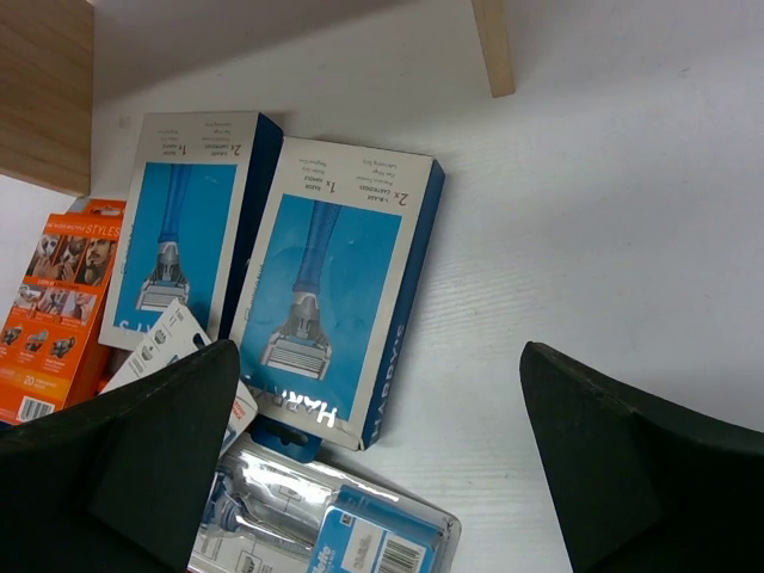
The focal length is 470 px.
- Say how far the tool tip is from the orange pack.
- 0.331 m
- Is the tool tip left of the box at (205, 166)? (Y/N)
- N
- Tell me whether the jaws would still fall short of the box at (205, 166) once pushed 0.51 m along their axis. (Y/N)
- N
